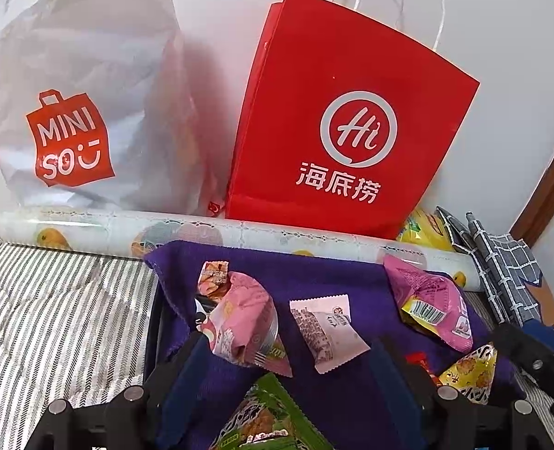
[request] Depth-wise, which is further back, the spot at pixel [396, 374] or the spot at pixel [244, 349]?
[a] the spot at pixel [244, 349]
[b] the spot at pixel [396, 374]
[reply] a
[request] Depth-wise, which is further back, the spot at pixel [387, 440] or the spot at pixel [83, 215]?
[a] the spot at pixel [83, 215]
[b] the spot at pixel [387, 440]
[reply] a
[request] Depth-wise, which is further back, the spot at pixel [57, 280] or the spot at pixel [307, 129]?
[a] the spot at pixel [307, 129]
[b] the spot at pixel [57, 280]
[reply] a
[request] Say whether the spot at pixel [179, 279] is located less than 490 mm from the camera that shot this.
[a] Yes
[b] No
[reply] a
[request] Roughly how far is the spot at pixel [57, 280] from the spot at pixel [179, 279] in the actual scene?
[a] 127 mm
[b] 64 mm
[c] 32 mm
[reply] a
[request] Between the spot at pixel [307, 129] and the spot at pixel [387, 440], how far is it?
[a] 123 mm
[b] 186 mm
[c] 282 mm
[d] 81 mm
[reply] c
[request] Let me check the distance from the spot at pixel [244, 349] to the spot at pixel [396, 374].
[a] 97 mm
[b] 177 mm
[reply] a
